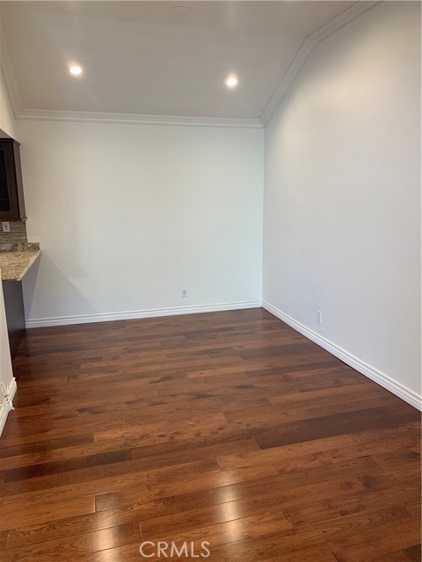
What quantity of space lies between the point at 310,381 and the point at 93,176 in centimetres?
323

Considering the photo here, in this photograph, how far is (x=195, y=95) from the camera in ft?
13.3

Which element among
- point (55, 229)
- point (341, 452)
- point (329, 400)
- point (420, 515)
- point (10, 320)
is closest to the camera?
point (420, 515)

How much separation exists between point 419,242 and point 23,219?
3749mm

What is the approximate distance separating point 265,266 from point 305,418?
8.94 feet

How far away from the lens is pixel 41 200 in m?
4.24

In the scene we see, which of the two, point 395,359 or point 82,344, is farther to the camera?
point 82,344

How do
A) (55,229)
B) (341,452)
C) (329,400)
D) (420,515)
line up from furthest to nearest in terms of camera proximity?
(55,229), (329,400), (341,452), (420,515)

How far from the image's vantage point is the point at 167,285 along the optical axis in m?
4.81

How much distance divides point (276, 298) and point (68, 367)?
2581 millimetres

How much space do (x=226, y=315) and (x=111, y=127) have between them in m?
2.62

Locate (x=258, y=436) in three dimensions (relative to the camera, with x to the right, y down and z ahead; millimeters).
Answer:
(287, 953, 2301)

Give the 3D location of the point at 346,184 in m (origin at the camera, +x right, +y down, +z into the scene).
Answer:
(1.15, -0.82, 3.20)

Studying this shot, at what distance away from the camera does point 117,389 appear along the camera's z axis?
2912 mm

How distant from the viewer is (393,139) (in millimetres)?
2664

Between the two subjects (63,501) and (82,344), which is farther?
(82,344)

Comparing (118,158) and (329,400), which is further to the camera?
(118,158)

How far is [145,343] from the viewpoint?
3.87 meters

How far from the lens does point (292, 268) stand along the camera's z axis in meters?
4.26

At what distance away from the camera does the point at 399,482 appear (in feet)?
6.25

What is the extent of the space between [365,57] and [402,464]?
2.84 metres

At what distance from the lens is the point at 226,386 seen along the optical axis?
2939 mm

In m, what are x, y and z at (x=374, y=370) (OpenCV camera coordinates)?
(1.30, 0.71, 2.99)
